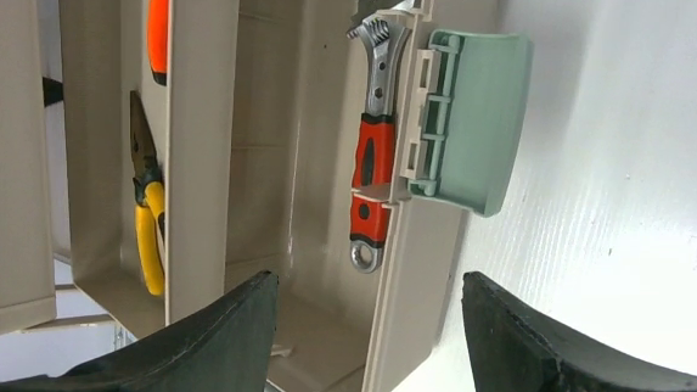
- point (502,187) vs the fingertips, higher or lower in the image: higher
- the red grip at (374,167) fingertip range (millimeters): 224
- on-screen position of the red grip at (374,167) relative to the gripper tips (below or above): above
